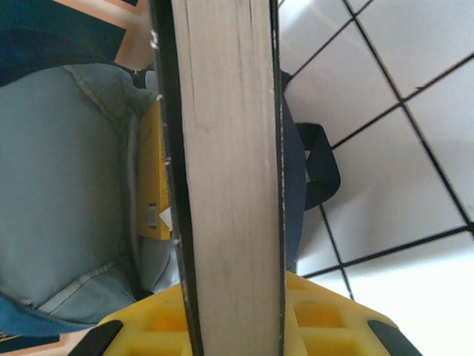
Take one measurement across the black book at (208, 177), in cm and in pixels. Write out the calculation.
Actual size ~ 2.0 cm
Opposite edges: (169, 179), (281, 175)
Size in the image = sqrt((281 - 169)**2 + (179 - 175)**2) = 112 px
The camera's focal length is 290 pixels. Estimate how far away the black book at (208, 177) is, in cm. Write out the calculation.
Distance from the camera = focal length * actual size / size in the image = 290 * 2.0 / 112 = 5.2 cm
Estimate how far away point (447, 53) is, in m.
0.202
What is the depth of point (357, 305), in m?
0.068
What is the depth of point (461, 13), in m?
0.199
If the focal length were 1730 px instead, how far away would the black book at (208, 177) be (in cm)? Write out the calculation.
Distance from the camera = focal length * actual size / size in the image = 1730 * 2.0 / 112 = 30.9 cm
